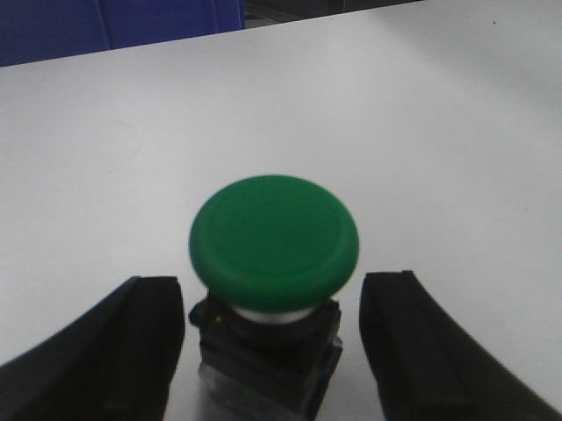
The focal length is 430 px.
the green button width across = 4 centimetres.
